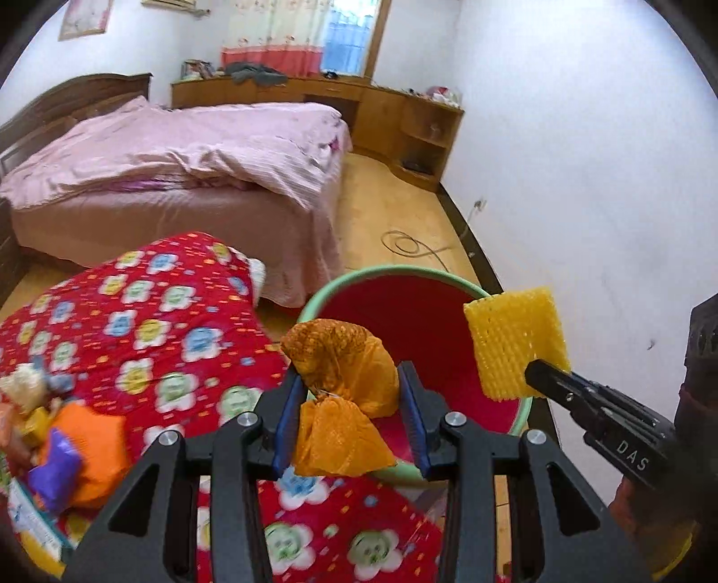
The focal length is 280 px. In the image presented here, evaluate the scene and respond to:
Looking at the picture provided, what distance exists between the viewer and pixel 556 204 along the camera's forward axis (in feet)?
2.809

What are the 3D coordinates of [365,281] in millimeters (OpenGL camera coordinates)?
(10, 17, -310)

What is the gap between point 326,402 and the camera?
0.319ft

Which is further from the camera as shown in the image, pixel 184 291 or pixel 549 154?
pixel 549 154

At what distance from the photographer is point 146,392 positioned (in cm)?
17.1

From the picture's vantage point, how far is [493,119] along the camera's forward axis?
1312mm

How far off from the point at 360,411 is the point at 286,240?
26.86 inches

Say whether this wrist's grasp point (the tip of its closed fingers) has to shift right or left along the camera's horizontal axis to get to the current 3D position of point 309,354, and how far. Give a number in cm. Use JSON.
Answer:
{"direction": "left", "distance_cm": 1.8}

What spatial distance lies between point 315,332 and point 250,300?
34.4 cm

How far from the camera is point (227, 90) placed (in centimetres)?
215.2

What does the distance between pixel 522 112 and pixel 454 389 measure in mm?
1490

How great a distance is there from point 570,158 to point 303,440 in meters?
1.245

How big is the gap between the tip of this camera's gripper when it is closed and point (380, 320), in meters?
0.227

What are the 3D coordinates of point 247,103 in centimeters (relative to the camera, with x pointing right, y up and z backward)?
(-118.0, 209.5, -227.2)

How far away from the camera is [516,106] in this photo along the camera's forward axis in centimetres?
106.6

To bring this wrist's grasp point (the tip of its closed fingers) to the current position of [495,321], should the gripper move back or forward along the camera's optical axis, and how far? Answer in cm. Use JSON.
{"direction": "forward", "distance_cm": 3.7}

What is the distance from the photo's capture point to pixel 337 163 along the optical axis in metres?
1.062

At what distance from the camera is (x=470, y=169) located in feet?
5.394

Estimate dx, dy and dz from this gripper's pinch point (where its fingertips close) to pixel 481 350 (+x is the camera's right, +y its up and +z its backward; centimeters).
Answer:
(8.9, -0.3, -4.7)

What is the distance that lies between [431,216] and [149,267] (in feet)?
6.176

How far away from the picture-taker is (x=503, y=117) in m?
1.205

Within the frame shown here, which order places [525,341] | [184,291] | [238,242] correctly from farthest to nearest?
[238,242] → [184,291] → [525,341]

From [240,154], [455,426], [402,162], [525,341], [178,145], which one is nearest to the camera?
[455,426]

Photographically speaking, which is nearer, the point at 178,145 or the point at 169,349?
the point at 169,349

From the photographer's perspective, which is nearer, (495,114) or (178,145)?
(178,145)

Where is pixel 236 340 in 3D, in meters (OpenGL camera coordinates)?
(-0.107, -0.039, -0.229)

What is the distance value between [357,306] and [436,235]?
152.1cm
